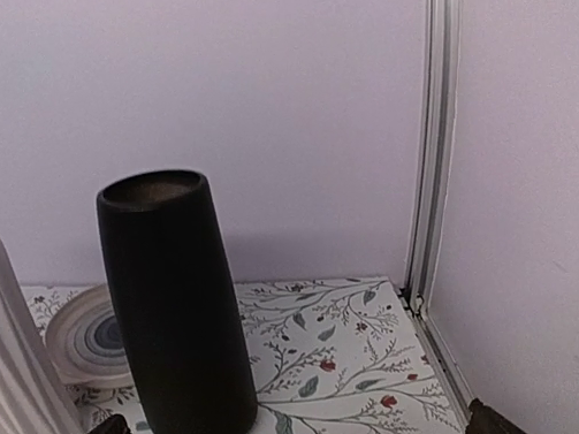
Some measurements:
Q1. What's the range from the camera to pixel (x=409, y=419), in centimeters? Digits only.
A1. 30.1

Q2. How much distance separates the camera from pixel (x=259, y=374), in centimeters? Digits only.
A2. 36.2

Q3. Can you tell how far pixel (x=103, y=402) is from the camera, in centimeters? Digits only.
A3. 31.7

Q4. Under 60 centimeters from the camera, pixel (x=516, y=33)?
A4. Yes.

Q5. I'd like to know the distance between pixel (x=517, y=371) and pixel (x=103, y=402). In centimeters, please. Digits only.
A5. 38.5

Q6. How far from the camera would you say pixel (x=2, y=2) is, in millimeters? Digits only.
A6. 360

